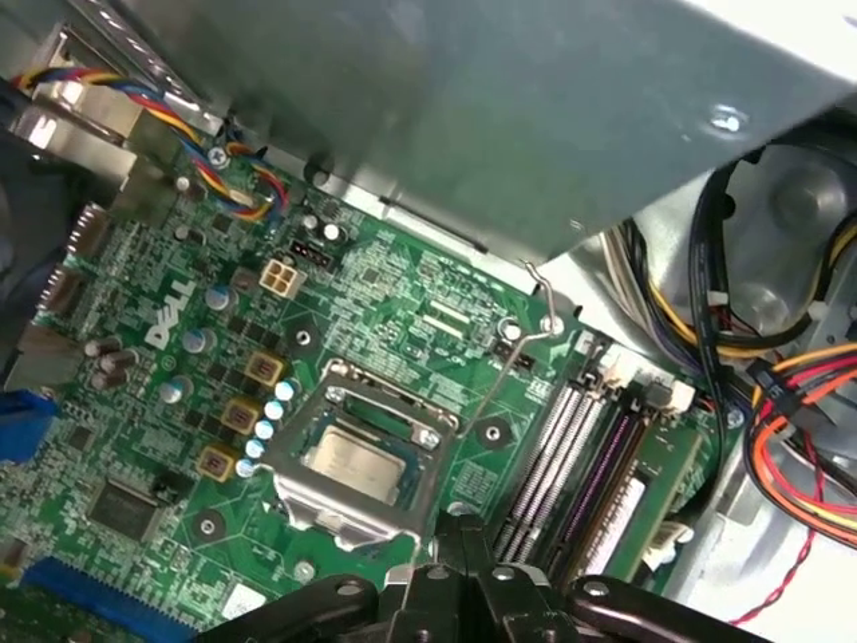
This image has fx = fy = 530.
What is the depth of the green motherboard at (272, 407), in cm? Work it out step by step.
Real size ≈ 16.8 cm
Endpoints: (67, 379), (536, 443)
Apparent size = √((536 - 67)² + (443 - 379)²) = 473 px
Depth = focal length × real size / apparent size = 530 × 16.8 / 473 = 18.8 cm
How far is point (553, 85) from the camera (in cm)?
7.1
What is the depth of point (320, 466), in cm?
18.1
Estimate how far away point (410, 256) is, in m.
0.190
